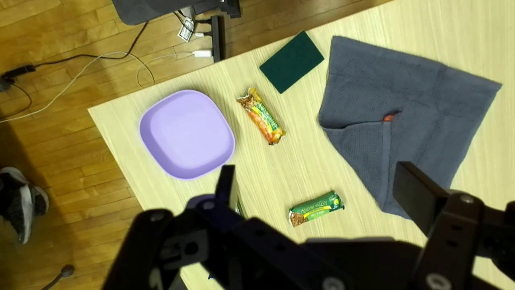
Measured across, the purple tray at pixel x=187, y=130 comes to 178 millimetres.
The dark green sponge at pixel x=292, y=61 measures 69 millimetres across.
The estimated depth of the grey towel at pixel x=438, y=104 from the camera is 603 millimetres.
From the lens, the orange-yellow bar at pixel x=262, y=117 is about 600 millimetres away.
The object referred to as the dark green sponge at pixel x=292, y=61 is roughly 110 millimetres long.
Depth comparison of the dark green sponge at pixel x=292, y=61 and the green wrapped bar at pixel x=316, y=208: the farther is the green wrapped bar.
